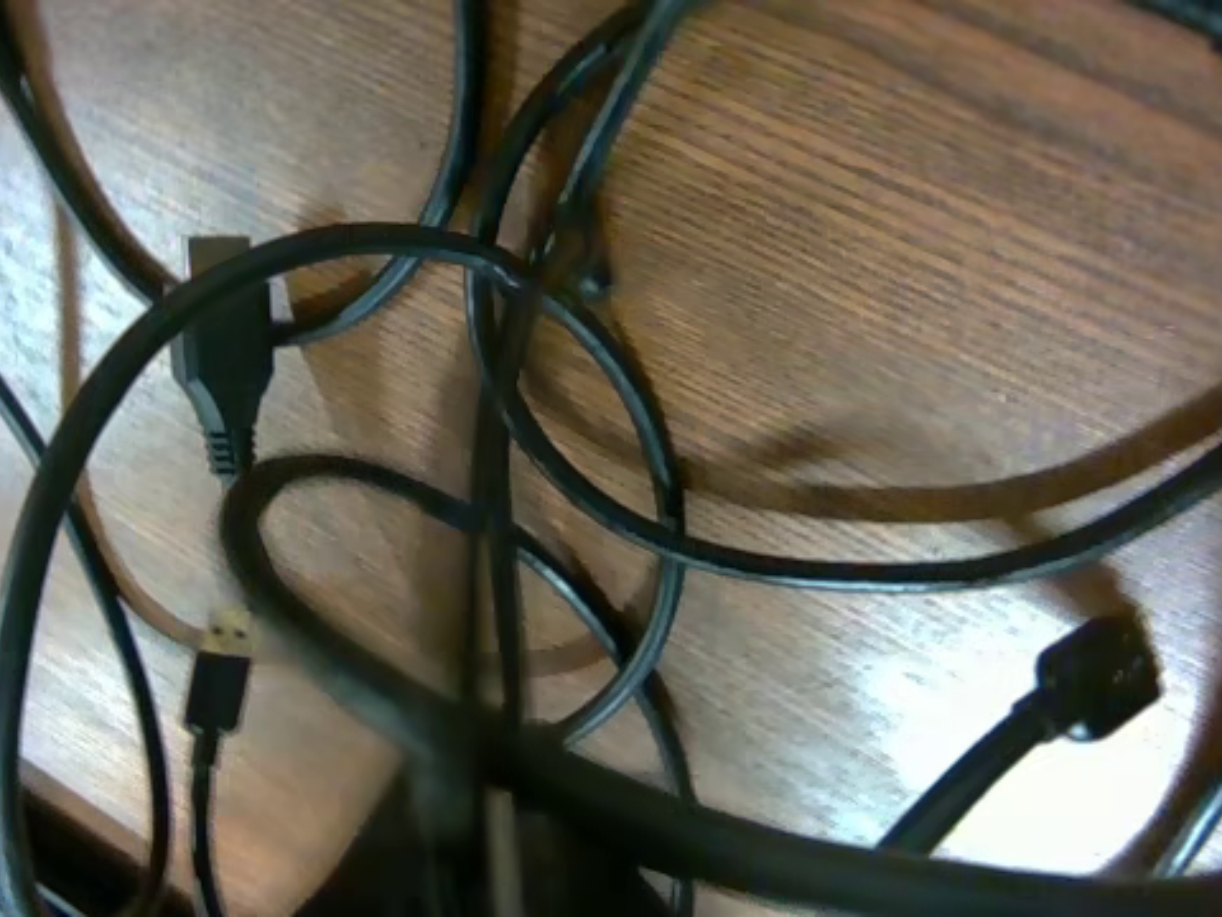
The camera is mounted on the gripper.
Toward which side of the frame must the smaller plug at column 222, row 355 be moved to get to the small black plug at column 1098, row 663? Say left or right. right
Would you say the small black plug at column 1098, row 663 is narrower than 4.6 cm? Yes.
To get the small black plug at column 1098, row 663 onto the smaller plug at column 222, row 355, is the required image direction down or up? up
